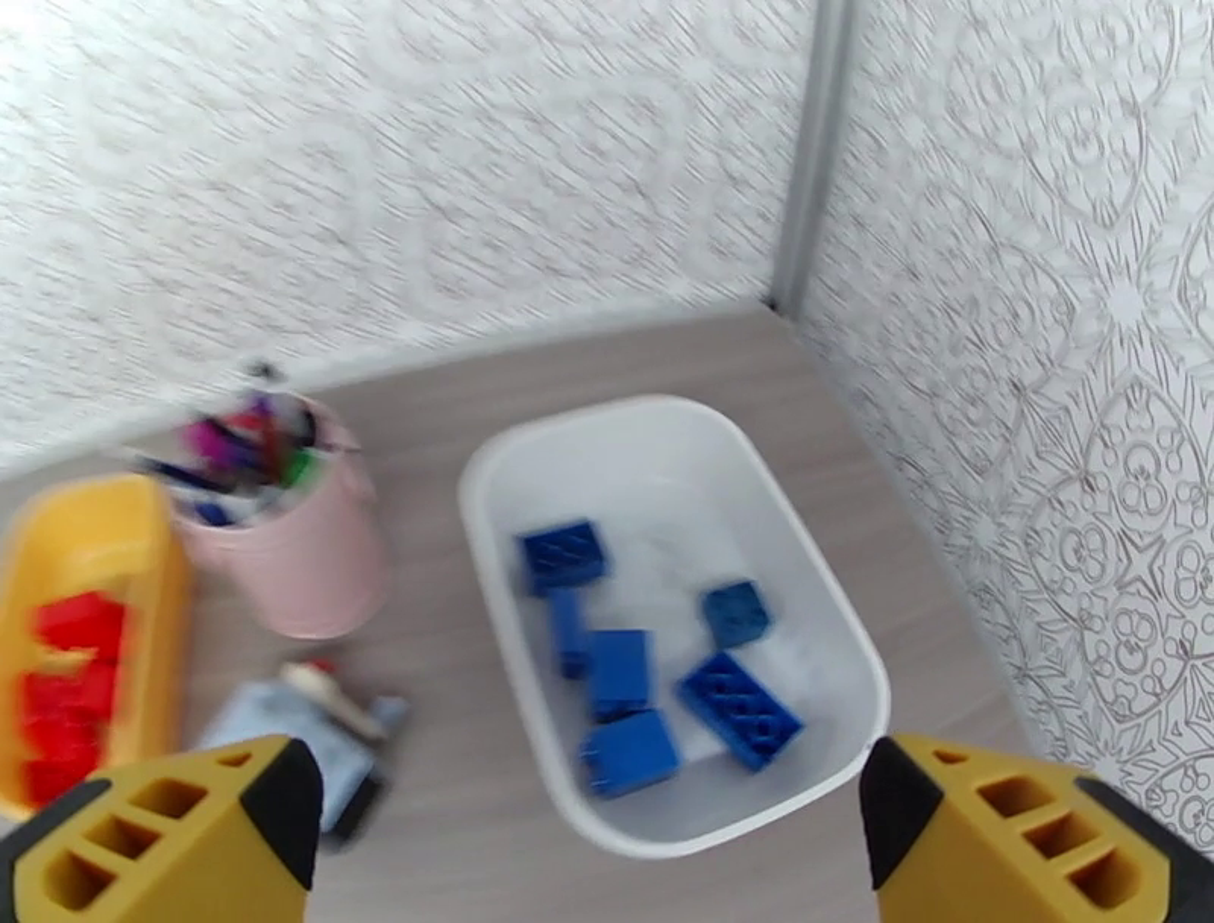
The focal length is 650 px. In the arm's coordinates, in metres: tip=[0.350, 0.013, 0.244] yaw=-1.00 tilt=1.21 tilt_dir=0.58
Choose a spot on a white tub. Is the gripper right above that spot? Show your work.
White tub: pixel (639, 441)
Where the gripper would land: (619, 889)
Offset right in the picture ≈ 0.017 m
Offset up in the picture ≈ 0.253 m
Picture right, in the arm's axes = (cos(yaw), sin(yaw)) = (cos(-1.00), sin(-1.00)) = (0.540, -0.841)
Picture up, in the arm's axes = (-sin(yaw), cos(yaw)) = (0.841, 0.540)
Move = offset right × picture right + offset up × picture up = 0.017 × (0.540, -0.841) + 0.253 × (0.841, 0.540) = (0.222, 0.122) m
New position = tip + move = (0.350, 0.013) + (0.222, 0.122) = (0.572, 0.135) m
Distance to move = √(0.222² + 0.122²) = 0.253 m
Lined up (within 0.02 m)? 0.253 ≥ 0.02, so no
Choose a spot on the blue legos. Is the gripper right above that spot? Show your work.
Blue legos: pixel (624, 667)
Where the gripper would land: (619, 889)
Offset right in the picture ≈ 0.004 m
Offset up in the picture ≈ 0.110 m
Picture right, in the arm's axes = (cos(yaw), sin(yaw)) = (cos(-1.00), sin(-1.00)) = (0.540, -0.841)
Picture up, in the arm's axes = (-sin(yaw), cos(yaw)) = (0.841, 0.540)
Move = offset right × picture right + offset up × picture up = 0.004 × (0.540, -0.841) + 0.110 × (0.841, 0.540) = (0.095, 0.056) m
New position = tip + move = (0.350, 0.013) + (0.095, 0.056) = (0.445, 0.069) m
Distance to move = √(0.095² + 0.056²) = 0.110 m
Lined up (within 0.02 m)? 0.110 ≥ 0.02, so no
